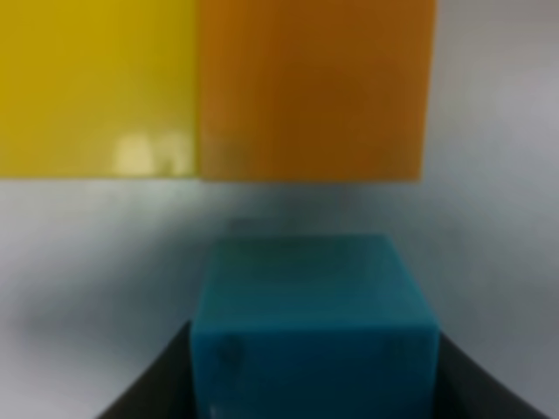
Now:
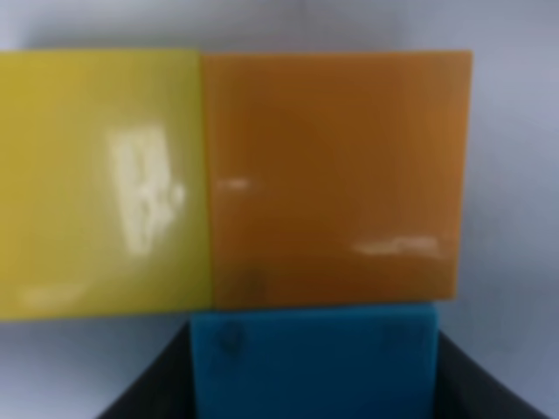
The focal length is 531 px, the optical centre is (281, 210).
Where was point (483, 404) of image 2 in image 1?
on the gripper
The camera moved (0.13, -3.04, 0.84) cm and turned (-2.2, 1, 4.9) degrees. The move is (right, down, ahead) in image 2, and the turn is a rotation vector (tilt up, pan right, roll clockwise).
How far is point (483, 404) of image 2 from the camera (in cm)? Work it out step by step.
In image 1: it moves with the camera, so can't triangulate
Depth ≈ 10.5 cm
